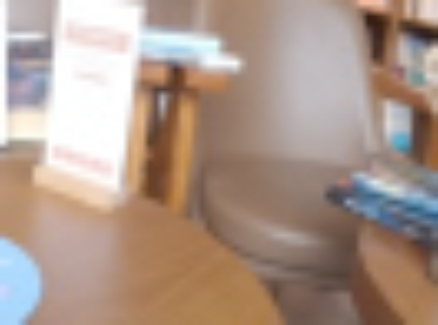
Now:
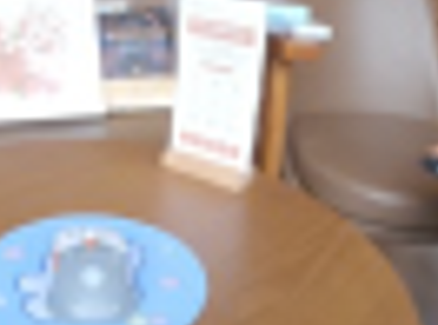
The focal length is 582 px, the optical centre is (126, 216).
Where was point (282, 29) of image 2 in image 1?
[187, 58]
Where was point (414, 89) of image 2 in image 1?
[341, 137]
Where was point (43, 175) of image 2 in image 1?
out of view
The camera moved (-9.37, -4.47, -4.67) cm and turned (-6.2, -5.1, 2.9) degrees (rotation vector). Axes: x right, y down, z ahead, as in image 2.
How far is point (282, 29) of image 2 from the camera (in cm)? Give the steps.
Same point in image 1: (187, 58)
Lens distortion: too large to triangulate
Depth by eye ≈ 92.3 cm
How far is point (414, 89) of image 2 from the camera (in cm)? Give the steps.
Same point in image 1: (341, 137)
Lens distortion: too large to triangulate
Depth by eye ≈ 124.8 cm
